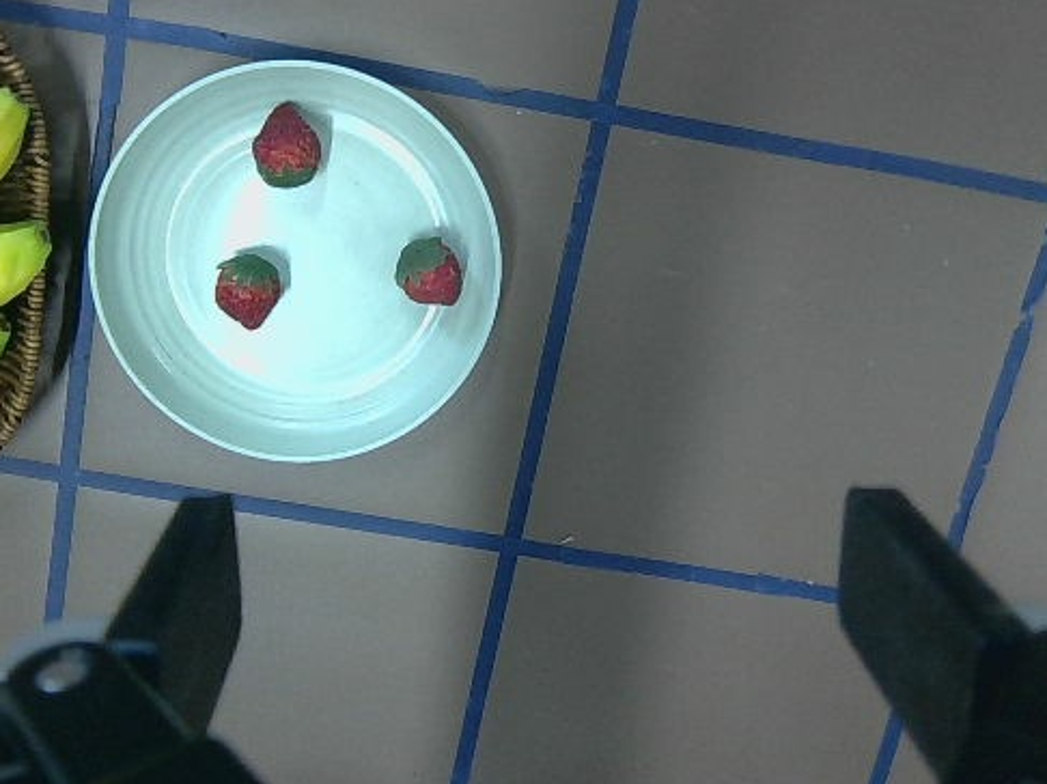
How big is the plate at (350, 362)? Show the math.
True span ≈ 19.6 cm
Edges: (89, 260), (500, 260)
Span in the image = 500 - 89 = 411 px
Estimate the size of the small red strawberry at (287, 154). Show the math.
True span ≈ 3.3 cm
Edges: (265, 122), (307, 182)
Span in the image = sqrt((307 - 265)^2 + (182 - 122)^2) = 73 px
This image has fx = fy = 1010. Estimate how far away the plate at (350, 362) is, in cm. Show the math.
Depth = focal length * true span / span in the image = 1010 * 19.6 / 411 = 48.2 cm
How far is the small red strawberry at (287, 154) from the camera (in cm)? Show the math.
Depth = focal length * true span / span in the image = 1010 * 3.3 / 73 = 45.7 cm
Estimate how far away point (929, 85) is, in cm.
49.3
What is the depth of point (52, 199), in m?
0.50
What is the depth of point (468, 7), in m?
0.48
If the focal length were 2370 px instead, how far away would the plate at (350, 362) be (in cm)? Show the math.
Depth = focal length * true span / span in the image = 2370 * 19.6 / 411 = 113.0 cm
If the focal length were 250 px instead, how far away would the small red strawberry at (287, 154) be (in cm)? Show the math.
Depth = focal length * true span / span in the image = 250 * 3.3 / 73 = 11.3 cm
